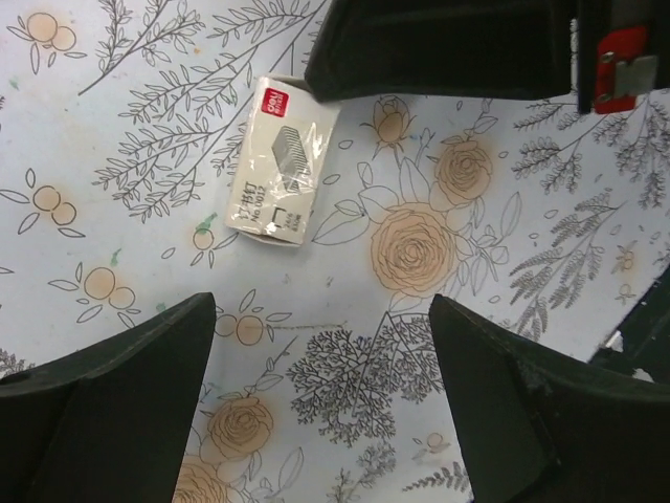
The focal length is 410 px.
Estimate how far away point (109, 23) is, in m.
0.149
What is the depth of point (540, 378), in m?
0.076
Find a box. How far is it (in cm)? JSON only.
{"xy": [289, 126], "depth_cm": 14.6}
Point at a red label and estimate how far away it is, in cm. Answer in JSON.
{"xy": [275, 100], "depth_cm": 14.3}
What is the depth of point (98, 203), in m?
0.155
